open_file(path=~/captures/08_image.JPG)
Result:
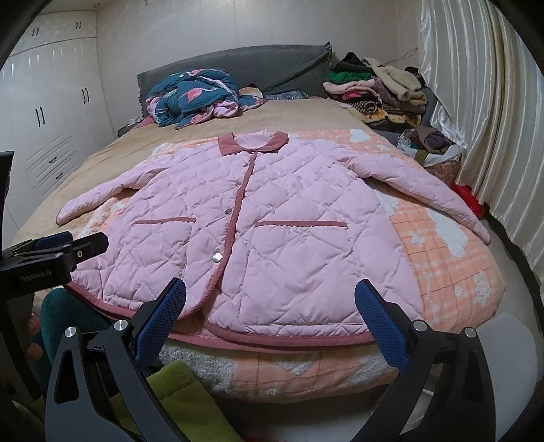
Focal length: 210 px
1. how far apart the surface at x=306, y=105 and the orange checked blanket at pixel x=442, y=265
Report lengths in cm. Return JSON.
{"estimate_cm": 148}
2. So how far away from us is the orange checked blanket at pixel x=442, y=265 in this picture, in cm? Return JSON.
{"estimate_cm": 26}
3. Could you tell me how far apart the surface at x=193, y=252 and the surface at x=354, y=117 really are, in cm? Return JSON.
{"estimate_cm": 120}
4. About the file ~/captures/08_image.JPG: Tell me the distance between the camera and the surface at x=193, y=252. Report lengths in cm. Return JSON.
{"estimate_cm": 30}
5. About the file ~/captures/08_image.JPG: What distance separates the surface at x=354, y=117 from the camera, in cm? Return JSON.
{"estimate_cm": 107}
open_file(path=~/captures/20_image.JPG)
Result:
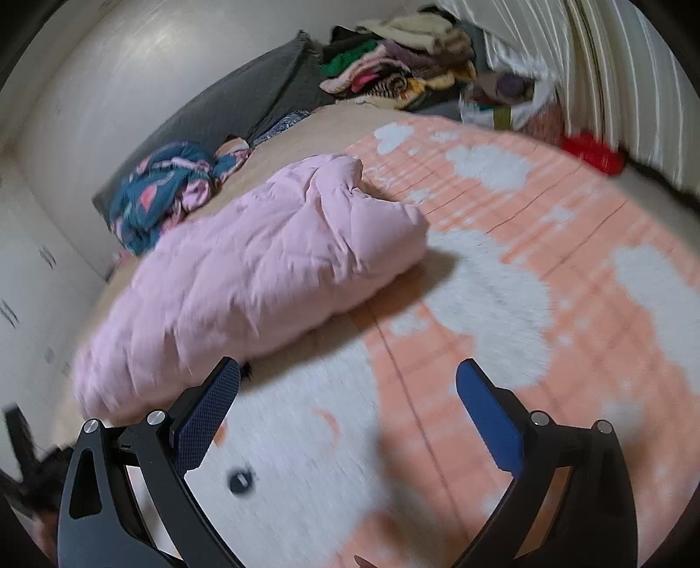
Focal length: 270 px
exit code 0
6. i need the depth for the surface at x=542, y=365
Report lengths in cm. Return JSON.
{"estimate_cm": 13}
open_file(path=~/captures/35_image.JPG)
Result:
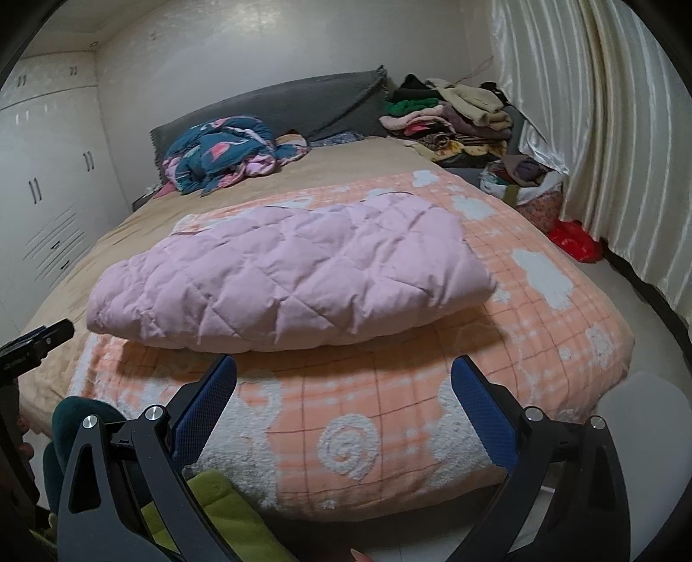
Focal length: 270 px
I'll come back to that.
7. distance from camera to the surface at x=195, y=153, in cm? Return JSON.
{"estimate_cm": 136}
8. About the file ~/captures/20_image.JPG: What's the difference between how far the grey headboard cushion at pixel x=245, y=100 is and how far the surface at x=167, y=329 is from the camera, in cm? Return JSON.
{"estimate_cm": 126}
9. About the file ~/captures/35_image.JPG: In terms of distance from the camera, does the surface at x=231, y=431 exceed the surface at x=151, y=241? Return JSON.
{"estimate": false}
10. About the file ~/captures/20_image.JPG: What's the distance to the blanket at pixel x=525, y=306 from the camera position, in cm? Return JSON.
{"estimate_cm": 16}
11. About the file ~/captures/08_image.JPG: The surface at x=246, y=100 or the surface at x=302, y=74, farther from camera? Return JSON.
{"estimate": "surface at x=302, y=74"}
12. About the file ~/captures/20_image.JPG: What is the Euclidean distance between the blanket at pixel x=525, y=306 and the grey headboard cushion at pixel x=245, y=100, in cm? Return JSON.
{"estimate_cm": 204}
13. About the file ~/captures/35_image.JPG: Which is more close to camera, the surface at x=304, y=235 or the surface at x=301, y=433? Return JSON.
{"estimate": "surface at x=301, y=433"}
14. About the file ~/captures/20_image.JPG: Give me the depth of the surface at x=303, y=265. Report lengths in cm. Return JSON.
{"estimate_cm": 19}
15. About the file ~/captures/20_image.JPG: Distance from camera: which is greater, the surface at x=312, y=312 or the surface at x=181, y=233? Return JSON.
{"estimate": "surface at x=181, y=233"}
